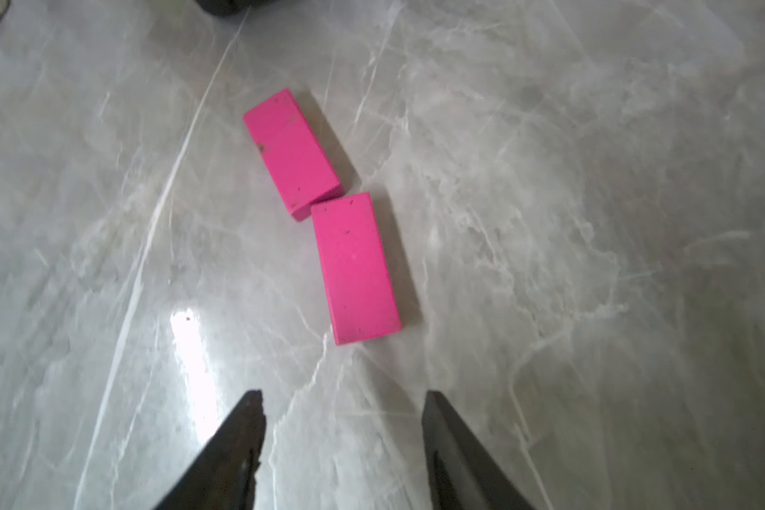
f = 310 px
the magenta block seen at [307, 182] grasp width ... 1.1in
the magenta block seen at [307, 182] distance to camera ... 5.9in
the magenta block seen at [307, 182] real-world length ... 2.4in
